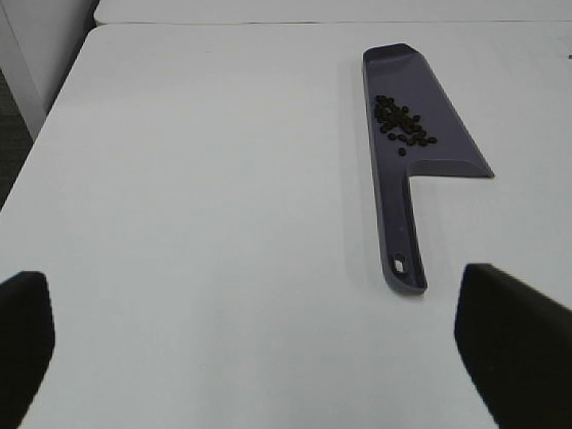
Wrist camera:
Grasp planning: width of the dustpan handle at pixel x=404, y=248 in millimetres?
approx. 29 mm
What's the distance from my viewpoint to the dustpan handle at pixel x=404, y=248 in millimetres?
approx. 419 mm
